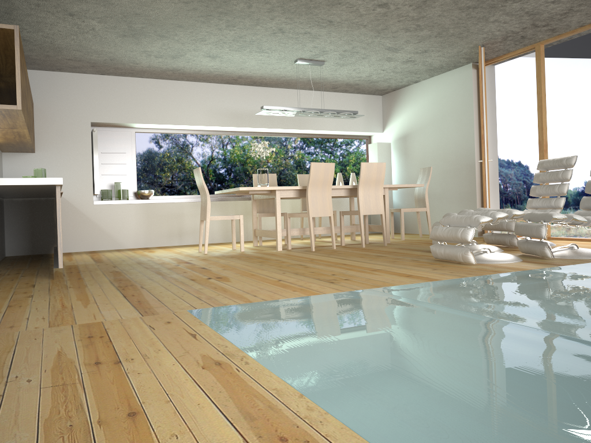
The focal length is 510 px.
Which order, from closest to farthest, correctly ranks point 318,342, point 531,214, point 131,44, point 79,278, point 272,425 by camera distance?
point 272,425 < point 318,342 < point 79,278 < point 531,214 < point 131,44

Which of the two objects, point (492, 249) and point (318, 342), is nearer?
point (318, 342)

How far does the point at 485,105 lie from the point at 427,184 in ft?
4.52

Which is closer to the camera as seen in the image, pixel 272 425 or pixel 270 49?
pixel 272 425

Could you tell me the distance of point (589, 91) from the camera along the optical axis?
5788 mm

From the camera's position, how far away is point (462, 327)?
2.09 m

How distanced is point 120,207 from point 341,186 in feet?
10.5

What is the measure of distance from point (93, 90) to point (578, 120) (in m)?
6.22

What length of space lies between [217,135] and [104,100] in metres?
1.84

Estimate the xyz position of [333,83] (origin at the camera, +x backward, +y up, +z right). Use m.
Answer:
(-8.11, 1.95, 0.61)

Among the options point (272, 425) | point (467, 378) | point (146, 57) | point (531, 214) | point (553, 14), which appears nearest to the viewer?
point (272, 425)

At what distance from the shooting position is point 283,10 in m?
5.03

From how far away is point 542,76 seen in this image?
632cm

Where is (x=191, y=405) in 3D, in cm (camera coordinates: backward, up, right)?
(-135, -53, -27)

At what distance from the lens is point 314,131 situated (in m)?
8.67

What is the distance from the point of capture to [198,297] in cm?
302

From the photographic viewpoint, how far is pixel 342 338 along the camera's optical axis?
1.98m

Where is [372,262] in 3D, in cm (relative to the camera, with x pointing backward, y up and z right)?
(-454, -50, 68)

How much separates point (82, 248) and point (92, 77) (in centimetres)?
237

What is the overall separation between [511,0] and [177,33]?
3438mm

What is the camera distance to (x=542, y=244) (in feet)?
14.1

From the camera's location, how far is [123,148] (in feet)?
25.0

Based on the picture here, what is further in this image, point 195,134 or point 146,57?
point 195,134
